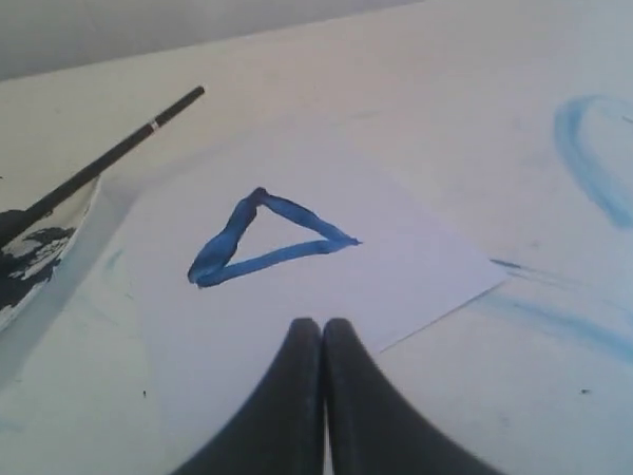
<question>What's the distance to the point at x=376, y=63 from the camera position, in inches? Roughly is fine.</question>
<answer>Roughly 23 inches from the viewpoint.</answer>
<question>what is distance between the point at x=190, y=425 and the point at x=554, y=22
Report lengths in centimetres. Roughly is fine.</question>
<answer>That's roughly 54 centimetres.</answer>
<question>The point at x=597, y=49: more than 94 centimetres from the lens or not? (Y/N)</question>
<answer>N</answer>
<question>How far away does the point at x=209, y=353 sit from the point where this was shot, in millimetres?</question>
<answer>Roughly 327 millimetres.</answer>
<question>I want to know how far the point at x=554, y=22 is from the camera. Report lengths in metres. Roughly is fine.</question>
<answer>Maybe 0.56 metres.</answer>
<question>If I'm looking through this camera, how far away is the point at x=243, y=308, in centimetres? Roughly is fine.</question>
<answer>The depth is 35 centimetres.</answer>
